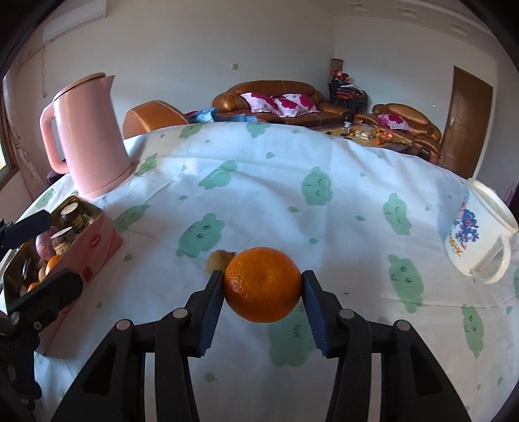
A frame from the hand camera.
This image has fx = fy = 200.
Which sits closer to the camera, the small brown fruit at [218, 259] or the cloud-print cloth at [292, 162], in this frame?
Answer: small brown fruit
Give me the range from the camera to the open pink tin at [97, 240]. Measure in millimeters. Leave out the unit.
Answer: 158
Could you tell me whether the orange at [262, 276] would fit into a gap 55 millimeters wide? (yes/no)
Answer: yes
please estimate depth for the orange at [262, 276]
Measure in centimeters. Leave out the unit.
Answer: 10.3
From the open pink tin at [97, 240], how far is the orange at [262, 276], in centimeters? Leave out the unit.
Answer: 18.4
